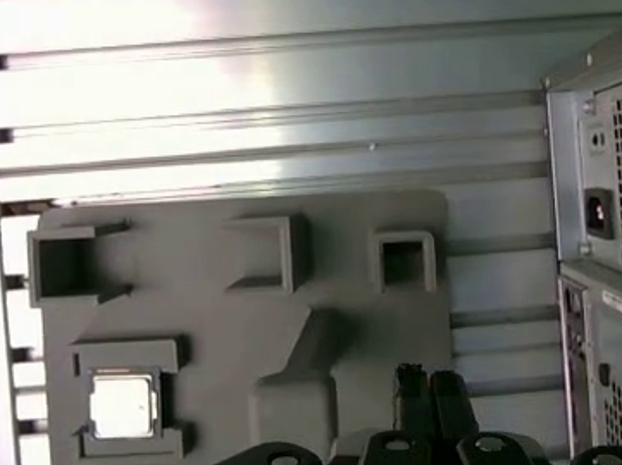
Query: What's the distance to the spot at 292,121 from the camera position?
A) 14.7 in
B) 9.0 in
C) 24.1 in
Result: A) 14.7 in
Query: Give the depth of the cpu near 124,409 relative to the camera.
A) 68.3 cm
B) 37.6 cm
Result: B) 37.6 cm
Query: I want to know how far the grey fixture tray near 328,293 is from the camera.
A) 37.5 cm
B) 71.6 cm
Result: A) 37.5 cm
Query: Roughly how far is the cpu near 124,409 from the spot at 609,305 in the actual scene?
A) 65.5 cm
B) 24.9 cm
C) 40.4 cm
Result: B) 24.9 cm
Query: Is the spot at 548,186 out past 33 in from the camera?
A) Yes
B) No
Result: B) No
